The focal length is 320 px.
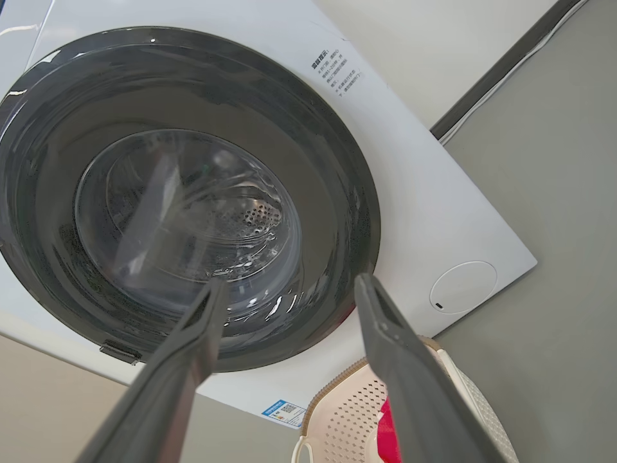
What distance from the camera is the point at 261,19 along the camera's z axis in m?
0.270

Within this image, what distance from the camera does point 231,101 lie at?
0.292 m

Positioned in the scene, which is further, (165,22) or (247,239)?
(247,239)

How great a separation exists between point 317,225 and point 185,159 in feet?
0.619

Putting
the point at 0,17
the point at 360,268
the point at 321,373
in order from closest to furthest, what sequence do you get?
the point at 0,17, the point at 360,268, the point at 321,373

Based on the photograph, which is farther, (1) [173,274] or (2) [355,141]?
(1) [173,274]

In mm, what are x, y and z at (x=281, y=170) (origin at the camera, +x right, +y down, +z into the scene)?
(-28, -65, 337)

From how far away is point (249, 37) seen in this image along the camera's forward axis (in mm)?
277

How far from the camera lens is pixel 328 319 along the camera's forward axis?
46.5 centimetres

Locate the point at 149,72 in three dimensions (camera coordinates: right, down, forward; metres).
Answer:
(-0.142, -0.143, 0.272)

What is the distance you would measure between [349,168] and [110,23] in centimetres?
25.7

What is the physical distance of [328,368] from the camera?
1.924ft

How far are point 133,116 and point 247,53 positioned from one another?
131 millimetres

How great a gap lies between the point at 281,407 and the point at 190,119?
581mm

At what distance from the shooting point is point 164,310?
48.3cm

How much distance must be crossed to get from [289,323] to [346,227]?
0.182m

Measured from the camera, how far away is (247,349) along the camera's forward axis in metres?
0.493

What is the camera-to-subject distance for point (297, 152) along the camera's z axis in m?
0.324

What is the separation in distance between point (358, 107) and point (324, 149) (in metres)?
0.054

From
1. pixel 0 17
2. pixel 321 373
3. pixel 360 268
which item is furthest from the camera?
pixel 321 373

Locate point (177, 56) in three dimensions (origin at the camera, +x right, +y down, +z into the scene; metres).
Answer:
(-0.113, -0.152, 0.264)

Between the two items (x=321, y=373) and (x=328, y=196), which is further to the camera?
(x=321, y=373)

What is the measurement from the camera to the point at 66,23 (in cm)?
25.3
